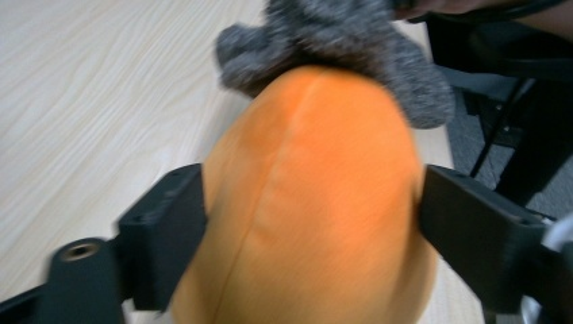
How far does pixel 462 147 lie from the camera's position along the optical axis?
46.24 inches

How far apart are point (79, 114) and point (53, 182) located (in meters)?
0.07

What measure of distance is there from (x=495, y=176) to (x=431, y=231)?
1254 millimetres

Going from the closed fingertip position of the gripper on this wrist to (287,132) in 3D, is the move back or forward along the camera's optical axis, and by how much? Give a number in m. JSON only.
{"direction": "back", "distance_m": 0.026}

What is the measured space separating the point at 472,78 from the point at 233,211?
157.9cm

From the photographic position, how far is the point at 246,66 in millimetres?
135

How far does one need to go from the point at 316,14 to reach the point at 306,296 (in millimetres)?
95

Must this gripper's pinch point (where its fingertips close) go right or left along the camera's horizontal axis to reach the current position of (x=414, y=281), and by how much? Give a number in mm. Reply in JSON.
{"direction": "right", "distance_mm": 32}

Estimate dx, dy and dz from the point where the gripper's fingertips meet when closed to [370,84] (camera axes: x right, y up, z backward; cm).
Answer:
(2.6, 4.0, -0.9)

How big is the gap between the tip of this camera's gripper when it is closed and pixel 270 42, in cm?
6.1

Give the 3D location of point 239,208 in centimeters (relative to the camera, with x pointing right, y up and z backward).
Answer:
(-1.4, -1.4, -8.7)

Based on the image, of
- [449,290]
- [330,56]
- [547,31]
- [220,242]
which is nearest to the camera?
[220,242]

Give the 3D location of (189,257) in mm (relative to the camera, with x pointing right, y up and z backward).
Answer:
(-27, -27, -82)

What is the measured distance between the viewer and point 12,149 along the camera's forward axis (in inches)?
9.01

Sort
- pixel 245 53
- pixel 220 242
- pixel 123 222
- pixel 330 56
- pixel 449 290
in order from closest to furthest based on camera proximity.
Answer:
pixel 123 222
pixel 220 242
pixel 330 56
pixel 245 53
pixel 449 290

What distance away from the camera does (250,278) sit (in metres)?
0.08

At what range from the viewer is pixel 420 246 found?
98 mm

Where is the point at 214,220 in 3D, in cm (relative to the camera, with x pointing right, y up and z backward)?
(-2.3, -1.9, -9.4)

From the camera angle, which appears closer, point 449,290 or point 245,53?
point 245,53

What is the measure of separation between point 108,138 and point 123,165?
3.5 centimetres

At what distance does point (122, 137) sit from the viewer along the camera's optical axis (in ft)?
0.80

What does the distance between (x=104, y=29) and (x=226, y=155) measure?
0.34 m

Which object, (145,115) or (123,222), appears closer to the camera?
(123,222)

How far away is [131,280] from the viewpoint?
0.210 feet

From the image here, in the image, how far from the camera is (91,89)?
279 millimetres

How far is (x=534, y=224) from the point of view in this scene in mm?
63

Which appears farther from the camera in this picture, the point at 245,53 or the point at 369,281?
the point at 245,53
